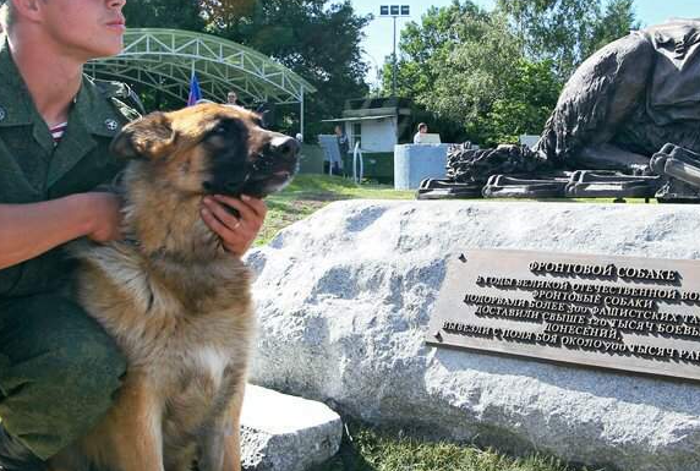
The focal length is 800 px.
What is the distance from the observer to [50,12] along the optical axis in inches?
113

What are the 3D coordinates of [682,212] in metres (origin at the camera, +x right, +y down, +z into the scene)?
(1.40, -0.10, 3.24)

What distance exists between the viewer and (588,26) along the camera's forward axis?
94.1ft

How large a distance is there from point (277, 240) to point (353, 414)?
1.26m

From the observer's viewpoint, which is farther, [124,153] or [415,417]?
[415,417]

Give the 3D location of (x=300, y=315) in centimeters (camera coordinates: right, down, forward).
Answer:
(-24, 40, 408)

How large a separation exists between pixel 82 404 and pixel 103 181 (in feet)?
2.90

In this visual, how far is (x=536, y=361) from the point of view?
3217 millimetres

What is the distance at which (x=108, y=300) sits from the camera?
2810mm

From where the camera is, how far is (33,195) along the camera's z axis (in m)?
2.85

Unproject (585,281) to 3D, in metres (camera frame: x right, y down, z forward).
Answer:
(0.99, 0.20, 3.26)

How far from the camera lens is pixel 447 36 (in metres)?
54.3

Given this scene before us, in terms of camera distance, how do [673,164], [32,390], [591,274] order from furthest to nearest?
[673,164], [591,274], [32,390]

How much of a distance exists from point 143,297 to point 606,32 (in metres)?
28.7

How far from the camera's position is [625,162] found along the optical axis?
4.77 m

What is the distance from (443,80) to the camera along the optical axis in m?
31.2

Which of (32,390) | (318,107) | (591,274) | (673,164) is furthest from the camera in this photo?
(318,107)

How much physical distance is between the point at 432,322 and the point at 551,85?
25.5 metres

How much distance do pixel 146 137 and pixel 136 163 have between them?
0.15 meters

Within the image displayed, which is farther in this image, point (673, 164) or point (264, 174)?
point (673, 164)

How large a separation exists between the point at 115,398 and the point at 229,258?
2.00 feet

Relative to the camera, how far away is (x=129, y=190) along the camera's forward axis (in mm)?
2866

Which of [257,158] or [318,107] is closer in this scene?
[257,158]
